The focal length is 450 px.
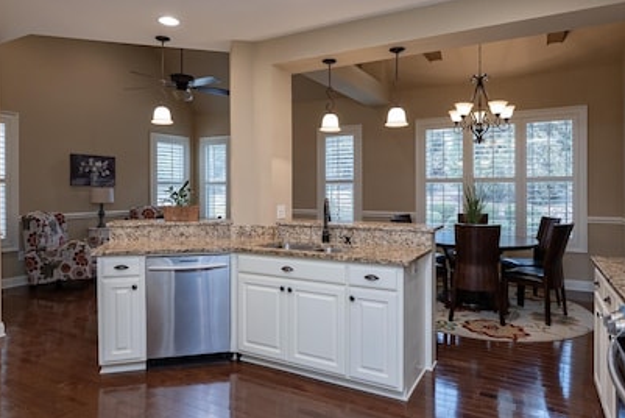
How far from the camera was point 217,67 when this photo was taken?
7.81 meters

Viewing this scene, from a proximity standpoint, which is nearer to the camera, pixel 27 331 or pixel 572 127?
pixel 27 331

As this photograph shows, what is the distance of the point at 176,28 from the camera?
138 inches

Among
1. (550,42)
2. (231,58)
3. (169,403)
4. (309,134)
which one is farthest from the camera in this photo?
(309,134)

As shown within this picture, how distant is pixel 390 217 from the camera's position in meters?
6.64

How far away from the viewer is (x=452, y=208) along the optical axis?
20.8 ft

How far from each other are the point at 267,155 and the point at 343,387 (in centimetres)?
192

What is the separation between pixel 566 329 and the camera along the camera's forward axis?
4108 millimetres

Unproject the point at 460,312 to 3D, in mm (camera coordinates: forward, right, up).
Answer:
(4695, 1537, -1063)

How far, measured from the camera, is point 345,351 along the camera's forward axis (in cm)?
296

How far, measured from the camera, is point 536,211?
583cm

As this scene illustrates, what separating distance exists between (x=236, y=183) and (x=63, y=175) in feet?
13.4

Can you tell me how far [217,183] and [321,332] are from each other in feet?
20.3

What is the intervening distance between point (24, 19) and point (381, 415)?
3717 mm

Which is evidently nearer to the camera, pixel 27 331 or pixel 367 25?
pixel 367 25

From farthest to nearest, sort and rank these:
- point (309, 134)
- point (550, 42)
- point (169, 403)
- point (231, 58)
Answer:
point (309, 134)
point (550, 42)
point (231, 58)
point (169, 403)

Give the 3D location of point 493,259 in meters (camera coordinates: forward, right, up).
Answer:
(4.08, 1.64, -0.45)

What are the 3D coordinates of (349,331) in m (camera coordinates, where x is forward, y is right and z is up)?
(2.94, 0.24, -0.78)

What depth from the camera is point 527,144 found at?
5811 mm

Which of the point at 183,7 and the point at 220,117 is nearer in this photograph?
the point at 183,7

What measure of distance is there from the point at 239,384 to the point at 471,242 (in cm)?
238

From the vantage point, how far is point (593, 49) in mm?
5020

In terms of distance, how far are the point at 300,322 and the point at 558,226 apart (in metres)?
2.67
